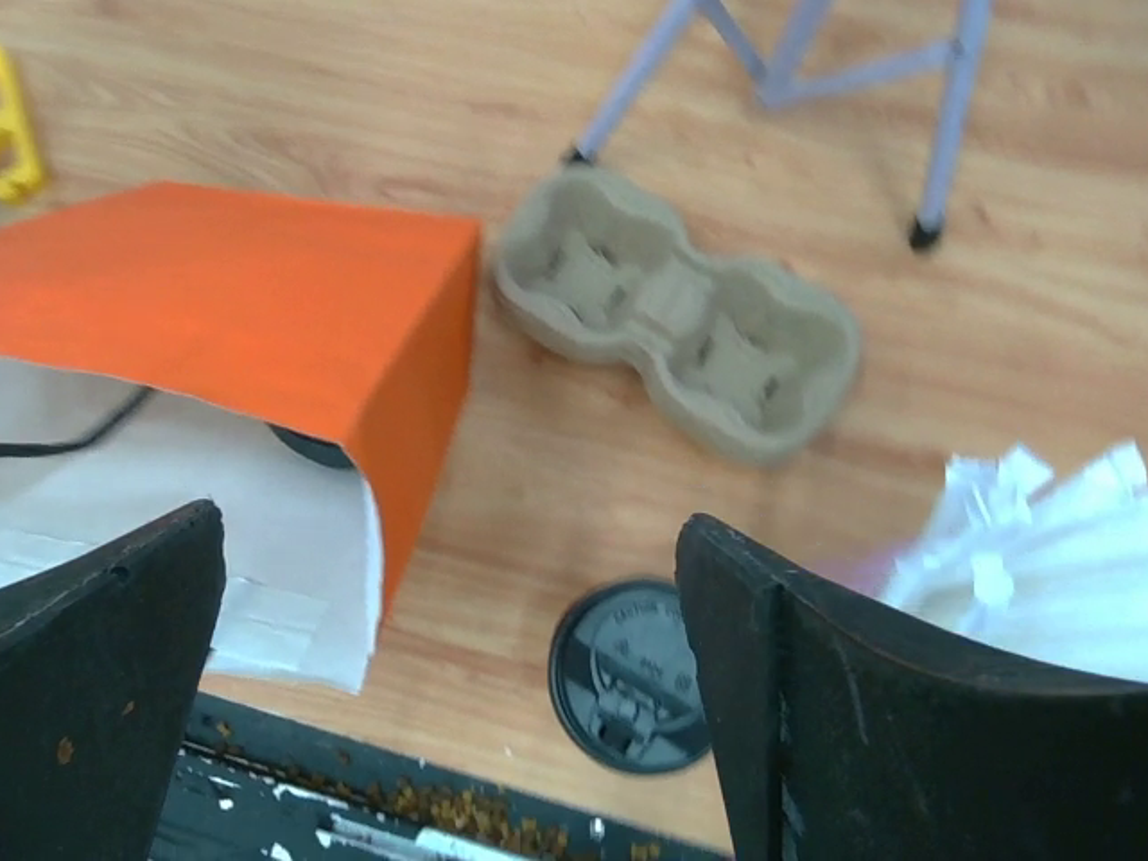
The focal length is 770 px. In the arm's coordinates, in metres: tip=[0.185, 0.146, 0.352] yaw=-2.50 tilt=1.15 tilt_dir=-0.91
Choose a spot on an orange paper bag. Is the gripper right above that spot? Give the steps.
Orange paper bag: pixel (176, 318)
Spot straight below the gripper: (494, 601)
Error right in the image ≈ -0.110 m
Error up in the image ≈ 0.091 m
Image right, in the arm's axes = (cos(yaw), sin(yaw)) = (cos(-2.50), sin(-2.50)) = (-0.801, -0.598)
Image up, in the arm's axes = (-sin(yaw), cos(yaw)) = (0.598, -0.801)
Move = error right · image right + error up · image up = -0.110 · (-0.801, -0.598) + 0.091 · (0.598, -0.801) = (0.143, -0.007) m
Target = tip + move = (0.185, 0.146) + (0.143, -0.007) = (0.328, 0.139) m
Distance to move = √(0.143² + (-0.007)²) = 0.143 m
Lined up (within 0.02 m)? 0.143 ≥ 0.02, so no
